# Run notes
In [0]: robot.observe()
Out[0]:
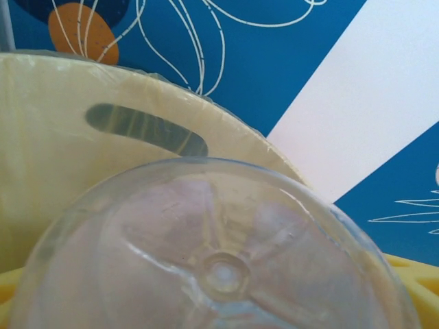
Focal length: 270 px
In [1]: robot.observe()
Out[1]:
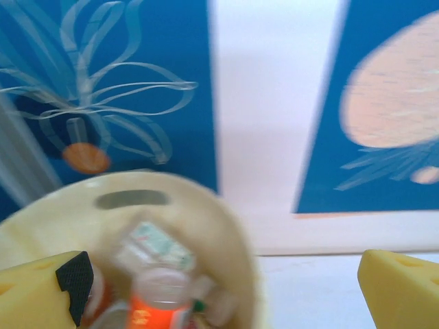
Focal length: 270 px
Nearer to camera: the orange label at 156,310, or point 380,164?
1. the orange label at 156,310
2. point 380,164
1

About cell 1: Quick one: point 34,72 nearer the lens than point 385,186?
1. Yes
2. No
1

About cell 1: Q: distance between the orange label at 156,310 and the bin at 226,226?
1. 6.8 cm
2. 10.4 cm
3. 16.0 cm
2

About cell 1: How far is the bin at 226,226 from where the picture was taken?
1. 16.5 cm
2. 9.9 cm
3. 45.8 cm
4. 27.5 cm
4

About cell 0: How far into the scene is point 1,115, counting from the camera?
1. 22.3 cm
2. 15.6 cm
2

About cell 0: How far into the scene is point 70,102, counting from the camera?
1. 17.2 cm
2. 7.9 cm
1

